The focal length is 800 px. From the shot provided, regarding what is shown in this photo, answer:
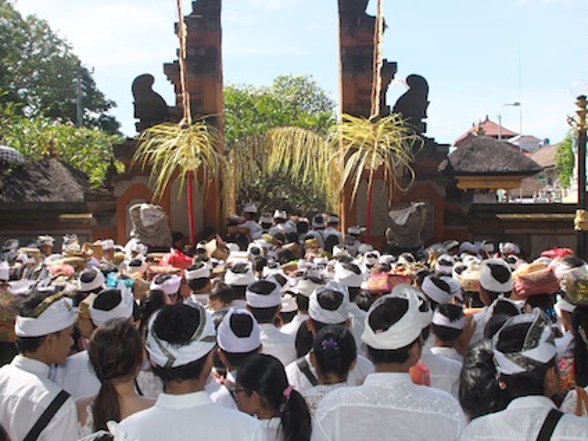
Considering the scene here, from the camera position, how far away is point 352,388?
3670 millimetres

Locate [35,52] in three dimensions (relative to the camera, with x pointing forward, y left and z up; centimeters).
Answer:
(4929, 1604, 1045)

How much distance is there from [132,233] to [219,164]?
2.06m

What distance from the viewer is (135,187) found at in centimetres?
1559

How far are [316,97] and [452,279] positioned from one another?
38.9 meters

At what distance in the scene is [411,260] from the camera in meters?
12.0

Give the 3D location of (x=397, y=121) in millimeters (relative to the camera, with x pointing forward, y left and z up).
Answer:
(15202, -1959, 1881)

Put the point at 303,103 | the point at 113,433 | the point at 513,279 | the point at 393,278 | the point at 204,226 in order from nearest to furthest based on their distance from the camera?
the point at 113,433 → the point at 513,279 → the point at 393,278 → the point at 204,226 → the point at 303,103

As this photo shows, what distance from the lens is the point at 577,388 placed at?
164 inches

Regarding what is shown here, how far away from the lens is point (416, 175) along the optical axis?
613 inches

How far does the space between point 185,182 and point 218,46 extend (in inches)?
119

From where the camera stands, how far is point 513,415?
317 cm

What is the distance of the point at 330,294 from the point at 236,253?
5606 millimetres

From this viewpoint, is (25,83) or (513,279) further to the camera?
(25,83)

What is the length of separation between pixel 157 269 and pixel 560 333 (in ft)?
18.0

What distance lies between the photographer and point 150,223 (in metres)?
14.1

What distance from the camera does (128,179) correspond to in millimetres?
15607

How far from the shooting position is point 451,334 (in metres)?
5.57

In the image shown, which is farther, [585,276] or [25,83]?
[25,83]

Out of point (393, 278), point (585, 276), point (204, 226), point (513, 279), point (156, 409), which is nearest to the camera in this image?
point (156, 409)

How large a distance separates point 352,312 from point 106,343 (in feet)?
9.94

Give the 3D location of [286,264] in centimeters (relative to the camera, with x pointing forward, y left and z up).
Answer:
(1041, 10, -57)

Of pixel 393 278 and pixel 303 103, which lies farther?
pixel 303 103
